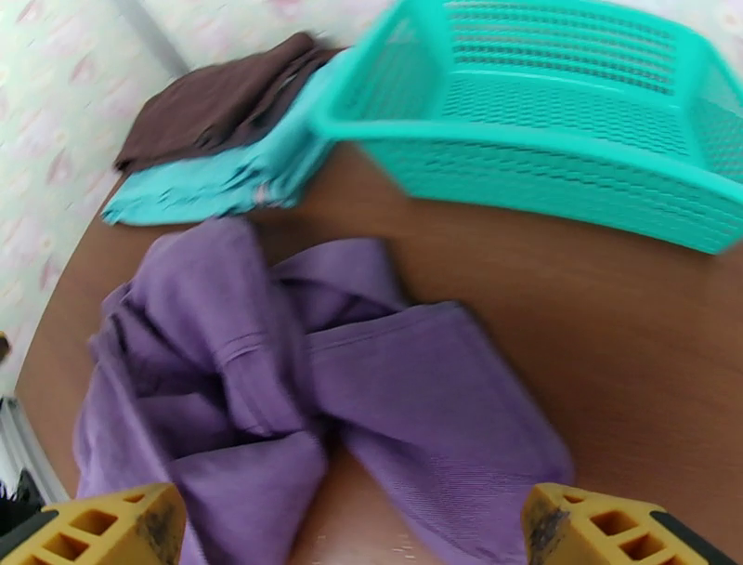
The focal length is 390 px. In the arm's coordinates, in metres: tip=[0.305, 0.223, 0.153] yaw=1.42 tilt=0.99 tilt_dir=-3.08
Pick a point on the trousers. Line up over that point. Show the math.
Trousers: pixel (279, 390)
Spot straight below the gripper: (440, 498)
Error right in the image: about -0.073 m
Error up in the image: about 0.056 m
Image right, in the arm's axes = (cos(yaw), sin(yaw)) = (cos(1.42), sin(1.42)) = (0.150, 0.989)
Image up, in the arm's axes = (-sin(yaw), cos(yaw)) = (-0.989, 0.150)
Move = error right * image right + error up * image up = -0.073 * (0.150, 0.989) + 0.056 * (-0.989, 0.150) = (-0.066, -0.064) m
New position = tip + move = (0.305, 0.223) + (-0.066, -0.064) = (0.239, 0.159) m
Length of the move = sqrt((-0.066)^2 + (-0.064)^2) = 0.092 m
Lined up to begin with (within 0.02 m)? 0.092 >= 0.02, so no
